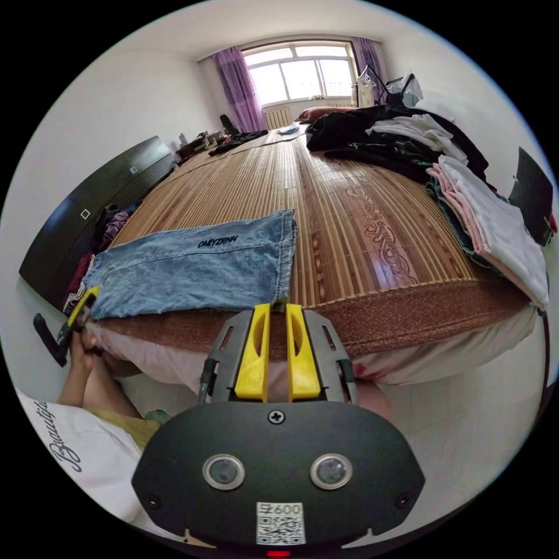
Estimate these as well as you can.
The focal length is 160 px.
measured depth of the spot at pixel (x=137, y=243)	17 in
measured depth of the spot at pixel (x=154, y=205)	28 in
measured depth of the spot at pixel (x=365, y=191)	10 in
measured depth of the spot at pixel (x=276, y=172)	19 in
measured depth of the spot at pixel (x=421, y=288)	6 in
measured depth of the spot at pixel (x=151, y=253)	15 in
